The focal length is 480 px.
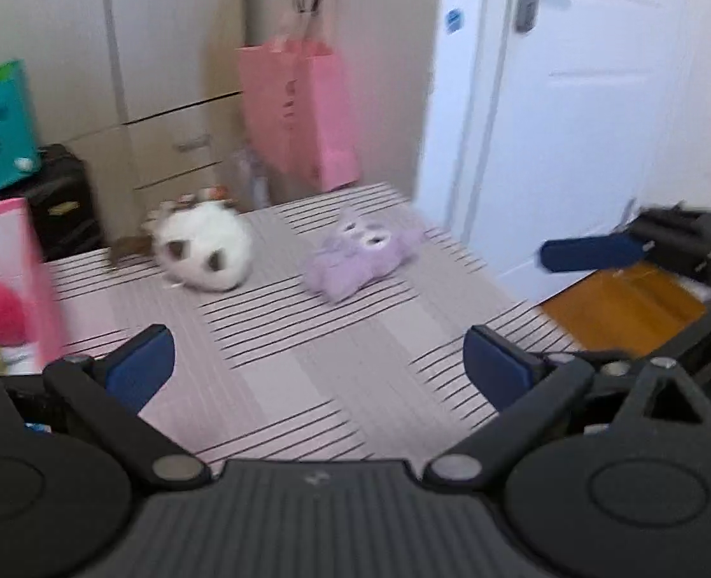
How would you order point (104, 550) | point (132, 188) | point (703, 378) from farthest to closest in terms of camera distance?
1. point (132, 188)
2. point (703, 378)
3. point (104, 550)

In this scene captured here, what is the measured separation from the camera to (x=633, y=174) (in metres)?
1.256

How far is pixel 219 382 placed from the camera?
13.84 inches

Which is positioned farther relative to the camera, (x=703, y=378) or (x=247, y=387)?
(x=247, y=387)

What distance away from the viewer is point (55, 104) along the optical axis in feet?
2.791

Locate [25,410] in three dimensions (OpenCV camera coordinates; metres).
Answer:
(-0.063, 0.027, 0.075)

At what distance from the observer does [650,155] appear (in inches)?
49.27

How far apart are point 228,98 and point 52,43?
0.506 meters

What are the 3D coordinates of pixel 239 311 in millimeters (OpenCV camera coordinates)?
(-101, 21, 408)

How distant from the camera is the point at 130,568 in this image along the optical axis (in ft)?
0.141

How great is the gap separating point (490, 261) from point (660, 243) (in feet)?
2.886

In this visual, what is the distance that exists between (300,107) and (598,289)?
3.762 feet

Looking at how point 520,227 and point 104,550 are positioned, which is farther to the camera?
point 520,227

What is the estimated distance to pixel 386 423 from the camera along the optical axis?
34.0 cm

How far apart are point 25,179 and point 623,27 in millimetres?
1330

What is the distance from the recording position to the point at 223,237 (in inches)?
15.53

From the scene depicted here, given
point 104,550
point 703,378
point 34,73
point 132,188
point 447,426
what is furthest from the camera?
point 132,188

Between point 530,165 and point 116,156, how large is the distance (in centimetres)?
97.1

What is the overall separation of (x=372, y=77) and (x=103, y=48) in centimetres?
62.0

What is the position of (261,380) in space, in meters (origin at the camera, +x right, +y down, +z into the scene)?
(-0.070, 0.071, 0.357)

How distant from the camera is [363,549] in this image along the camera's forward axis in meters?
0.050

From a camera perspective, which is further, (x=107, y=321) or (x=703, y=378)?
(x=107, y=321)

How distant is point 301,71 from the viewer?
796 mm
